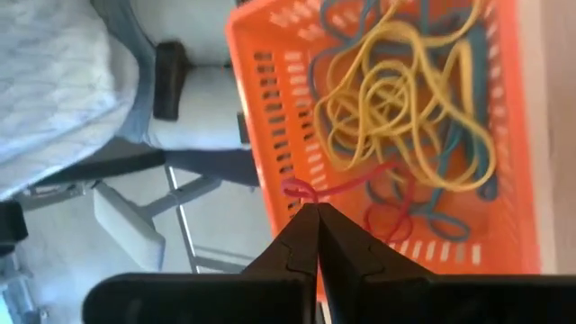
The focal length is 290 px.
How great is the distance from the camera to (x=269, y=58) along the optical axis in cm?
16.1

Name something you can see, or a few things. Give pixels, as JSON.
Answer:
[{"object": "red band", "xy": [355, 183]}]

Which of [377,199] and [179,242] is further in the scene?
[179,242]

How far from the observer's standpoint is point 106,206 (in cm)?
60.5

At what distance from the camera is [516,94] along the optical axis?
0.090 meters

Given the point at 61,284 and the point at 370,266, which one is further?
the point at 61,284

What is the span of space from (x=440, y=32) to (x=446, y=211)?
9.2cm

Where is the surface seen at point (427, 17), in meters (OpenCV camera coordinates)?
(0.062, -0.065, 0.129)

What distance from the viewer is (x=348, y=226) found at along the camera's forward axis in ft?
0.277

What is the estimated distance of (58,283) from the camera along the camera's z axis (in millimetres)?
2235

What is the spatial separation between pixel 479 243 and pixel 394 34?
0.375 feet

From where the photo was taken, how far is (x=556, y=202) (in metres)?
0.133

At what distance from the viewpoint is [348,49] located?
0.514 ft

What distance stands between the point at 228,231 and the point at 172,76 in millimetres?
989

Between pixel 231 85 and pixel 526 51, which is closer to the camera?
pixel 526 51

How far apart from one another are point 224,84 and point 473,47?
0.438 m

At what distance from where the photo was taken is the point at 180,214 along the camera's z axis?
156.2cm

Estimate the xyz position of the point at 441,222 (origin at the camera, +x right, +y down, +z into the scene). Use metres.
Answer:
(0.084, 0.032, 0.161)
